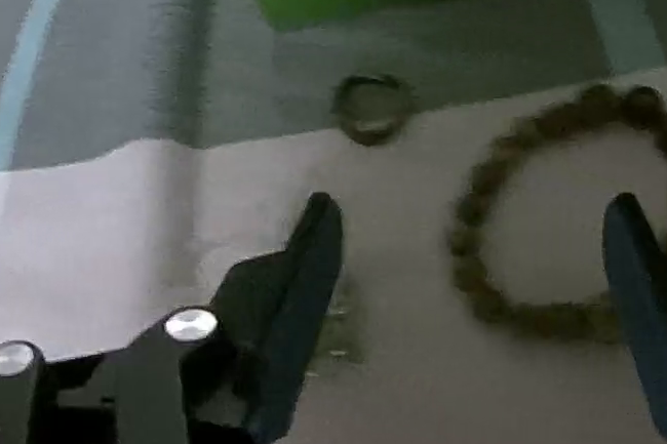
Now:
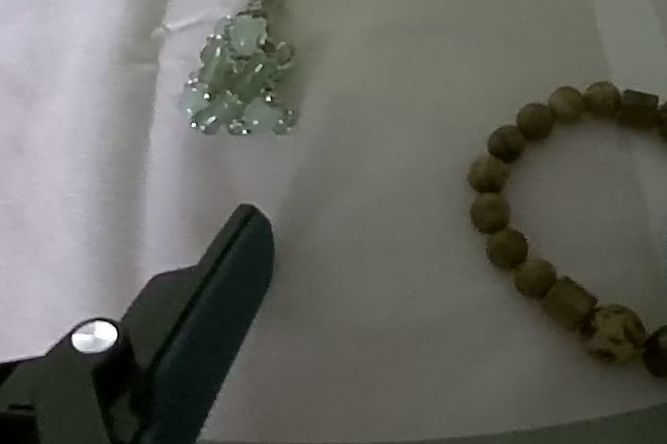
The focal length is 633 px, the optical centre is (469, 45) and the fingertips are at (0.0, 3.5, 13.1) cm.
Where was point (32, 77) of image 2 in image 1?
[64, 290]
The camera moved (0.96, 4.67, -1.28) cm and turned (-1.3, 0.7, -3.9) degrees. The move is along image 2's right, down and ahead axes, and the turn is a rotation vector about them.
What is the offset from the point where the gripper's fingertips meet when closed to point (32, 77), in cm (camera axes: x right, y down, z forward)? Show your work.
In image 1: (64, 290)
Lens distortion: too large to triangulate
Depth ≈ 14.9 cm
Right of the camera ≈ -12.5 cm
Down from the camera ≈ 0.9 cm
Offset = (right, down, depth) - fingertips = (-12.5, 0.9, 14.9) - (0.0, 3.5, 13.1) = (-12.5, -2.6, 1.8) cm
Is that point where the fingertips would close? no
